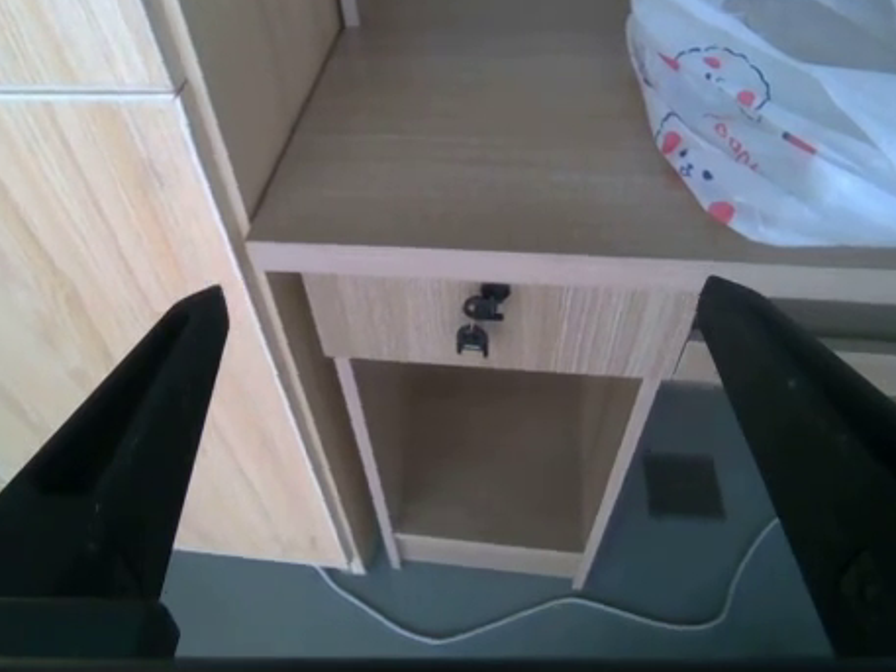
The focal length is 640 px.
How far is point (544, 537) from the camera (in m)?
0.907
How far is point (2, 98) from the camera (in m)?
0.389
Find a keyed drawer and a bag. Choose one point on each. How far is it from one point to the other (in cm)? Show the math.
Keyed drawer: pixel (567, 330), depth ≈ 49.8 cm
Bag: pixel (834, 75), depth ≈ 35.5 cm
Offset across the image ≈ 18.0 cm
Depth offset = 49.8 - 35.5 = 14.3 cm
Distance = √(offset across the image² + depth offset²) = √(18.0² + 14.3²) = 23.0 cm
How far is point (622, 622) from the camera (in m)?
0.957
